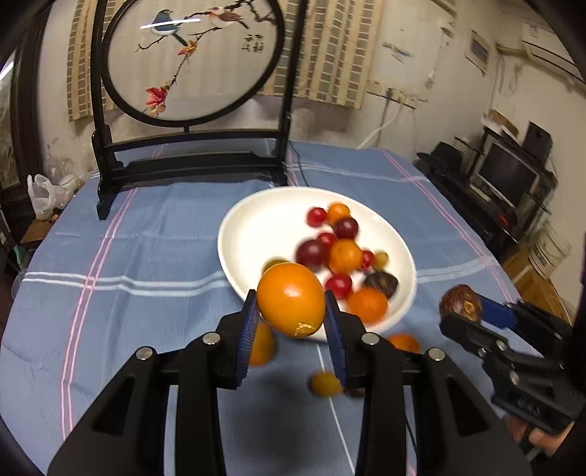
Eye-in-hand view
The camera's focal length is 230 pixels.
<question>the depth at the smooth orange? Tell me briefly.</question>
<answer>The smooth orange sits about 9.7 cm away.</answer>
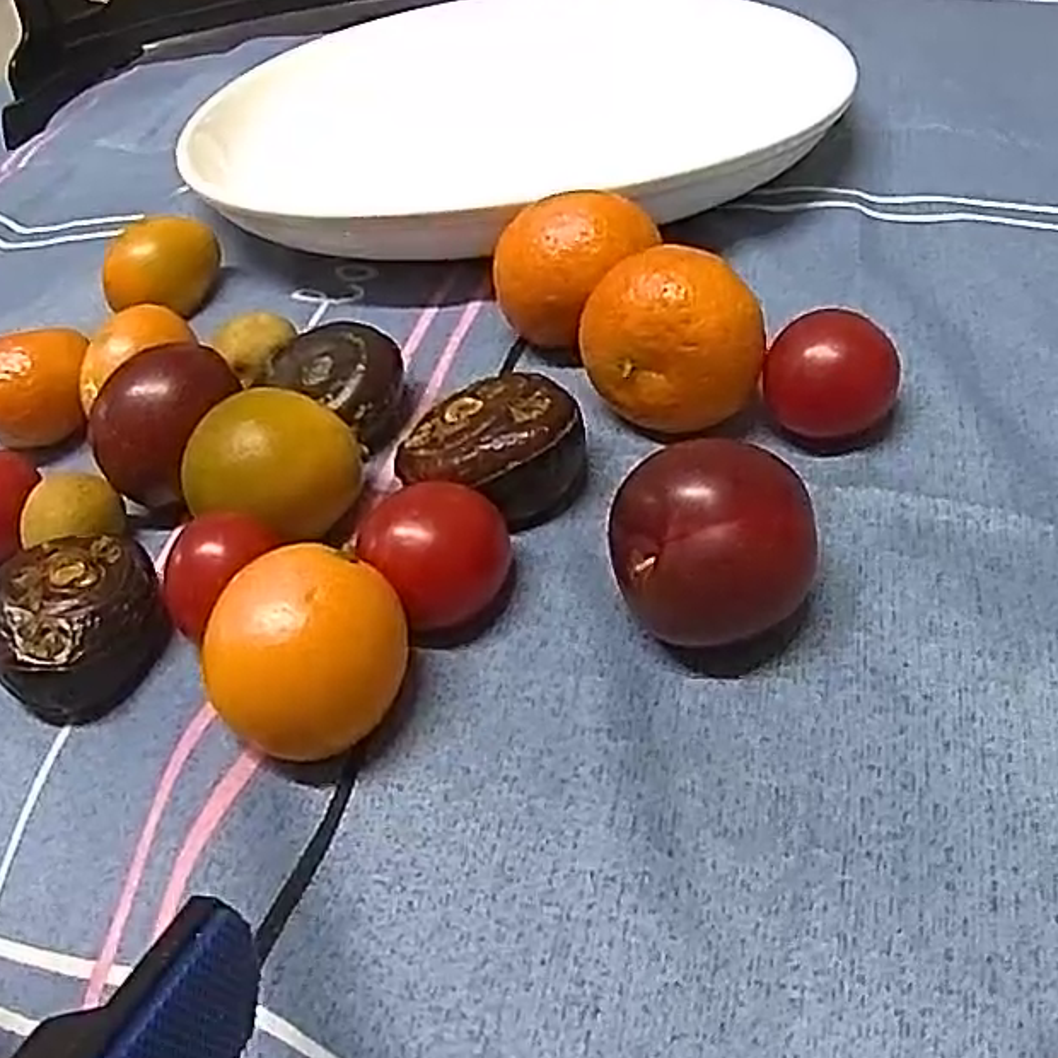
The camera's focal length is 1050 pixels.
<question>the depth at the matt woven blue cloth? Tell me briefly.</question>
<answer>The matt woven blue cloth sits about 19.7 cm away.</answer>
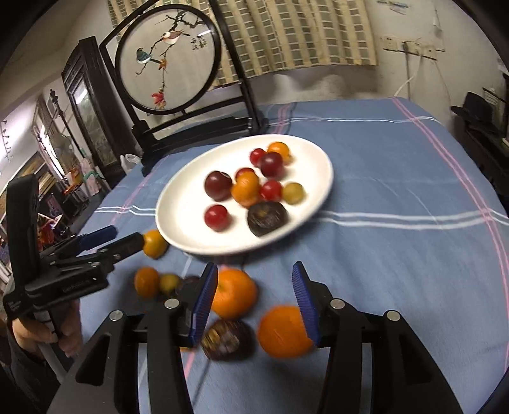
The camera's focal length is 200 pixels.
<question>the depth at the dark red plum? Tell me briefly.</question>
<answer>The dark red plum sits about 25.4 cm away.</answer>
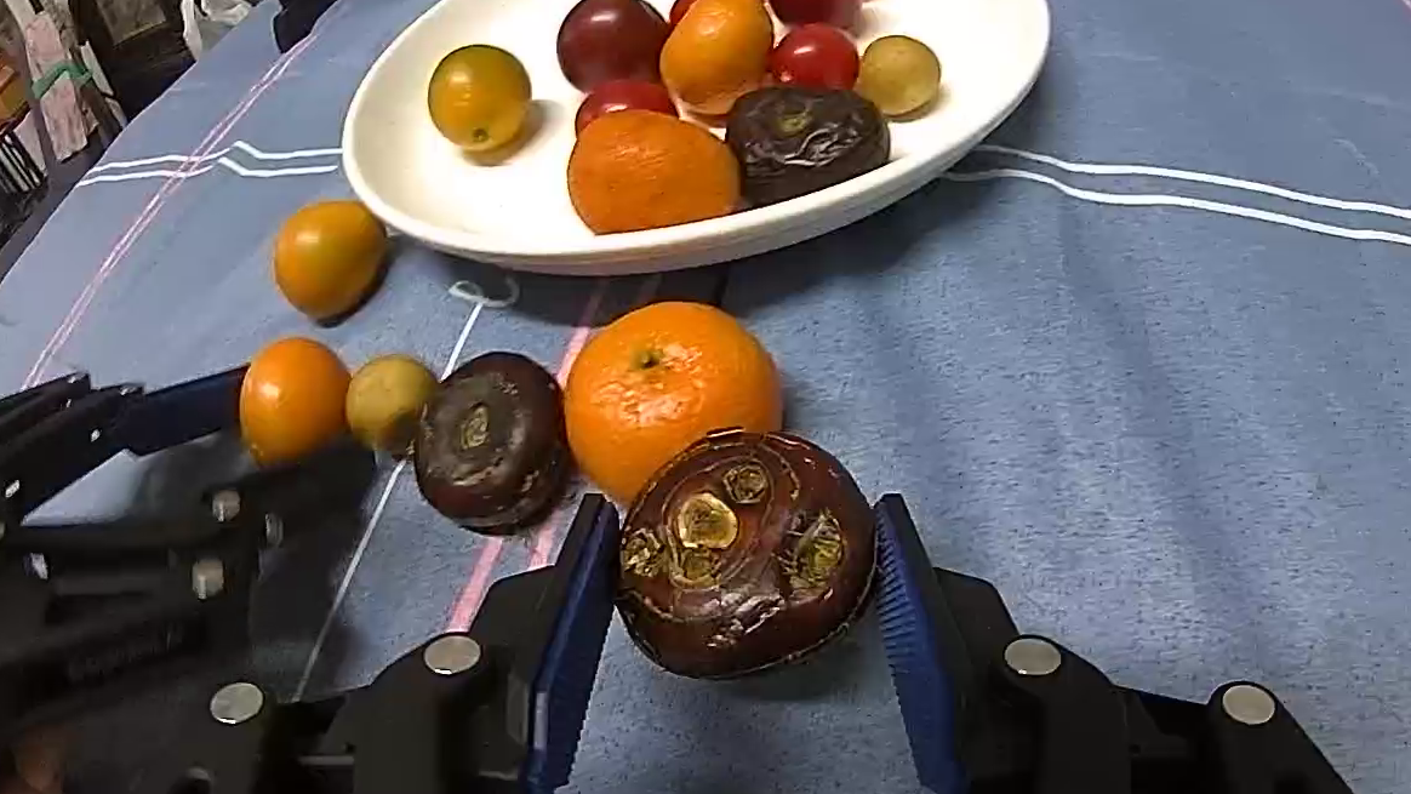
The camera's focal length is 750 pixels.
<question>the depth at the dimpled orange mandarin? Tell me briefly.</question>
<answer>The dimpled orange mandarin sits about 13.8 cm away.</answer>
